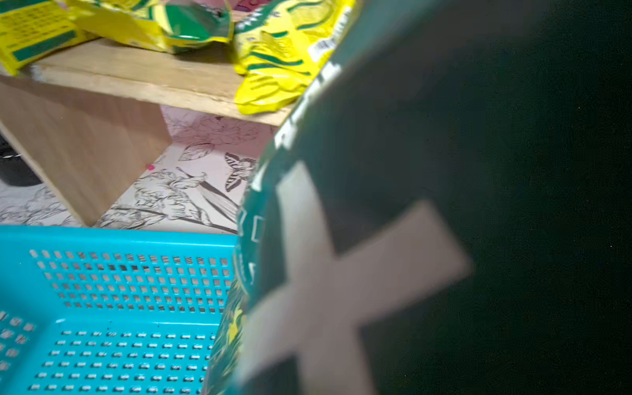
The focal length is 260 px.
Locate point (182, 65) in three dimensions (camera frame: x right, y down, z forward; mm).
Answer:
(-106, -97, 212)

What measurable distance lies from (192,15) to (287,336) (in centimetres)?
23.1

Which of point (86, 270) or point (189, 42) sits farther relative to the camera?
point (86, 270)

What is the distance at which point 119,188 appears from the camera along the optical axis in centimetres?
39.6

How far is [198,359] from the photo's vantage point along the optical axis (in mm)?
254

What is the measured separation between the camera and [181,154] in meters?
0.475

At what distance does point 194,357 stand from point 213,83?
9.37 inches

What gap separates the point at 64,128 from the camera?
0.304 m

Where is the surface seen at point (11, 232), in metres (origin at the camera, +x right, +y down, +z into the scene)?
(-0.255, 0.028, 0.220)

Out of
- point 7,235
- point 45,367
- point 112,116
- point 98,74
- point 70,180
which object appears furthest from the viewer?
point 112,116

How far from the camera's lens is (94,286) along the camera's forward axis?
0.250 meters

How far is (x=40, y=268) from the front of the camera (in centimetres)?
23.7

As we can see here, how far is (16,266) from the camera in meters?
0.232

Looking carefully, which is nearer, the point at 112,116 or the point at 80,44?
the point at 80,44

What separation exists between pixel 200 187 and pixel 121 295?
19.7cm

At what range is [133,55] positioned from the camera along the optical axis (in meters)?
0.218

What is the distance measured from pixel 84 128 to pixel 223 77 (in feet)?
0.804

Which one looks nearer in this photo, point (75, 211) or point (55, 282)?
point (55, 282)

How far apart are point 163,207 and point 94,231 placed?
0.171 meters

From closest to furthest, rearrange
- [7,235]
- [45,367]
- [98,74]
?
1. [98,74]
2. [7,235]
3. [45,367]

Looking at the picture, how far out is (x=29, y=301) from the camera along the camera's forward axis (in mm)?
251

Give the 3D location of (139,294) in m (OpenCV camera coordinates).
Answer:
(-0.173, 0.089, 0.257)

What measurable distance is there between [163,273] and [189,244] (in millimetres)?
46
